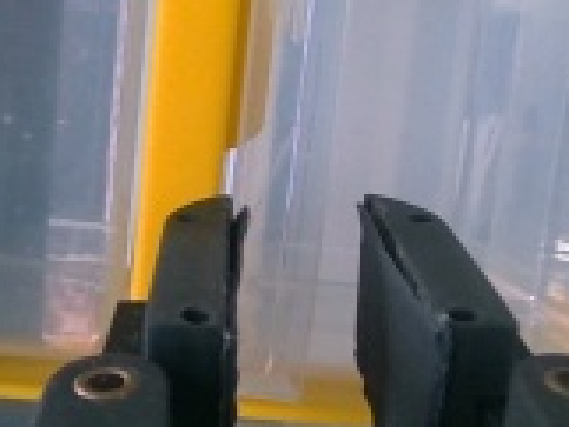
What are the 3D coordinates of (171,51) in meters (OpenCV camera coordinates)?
(-0.016, -0.023, 0.107)

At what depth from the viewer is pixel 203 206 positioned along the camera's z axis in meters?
0.10

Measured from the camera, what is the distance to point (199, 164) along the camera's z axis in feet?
0.36

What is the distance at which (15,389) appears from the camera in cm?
10.0

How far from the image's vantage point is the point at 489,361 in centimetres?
7.8

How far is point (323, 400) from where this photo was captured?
0.11 metres

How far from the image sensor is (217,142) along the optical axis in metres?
0.11

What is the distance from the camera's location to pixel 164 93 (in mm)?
108

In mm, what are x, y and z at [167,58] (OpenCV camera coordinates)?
(-17, -22, 107)

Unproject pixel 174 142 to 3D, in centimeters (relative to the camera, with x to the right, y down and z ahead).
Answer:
(-1.6, -1.0, 10.9)

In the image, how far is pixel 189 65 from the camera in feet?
0.35

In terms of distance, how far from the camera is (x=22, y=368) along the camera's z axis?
0.10 metres
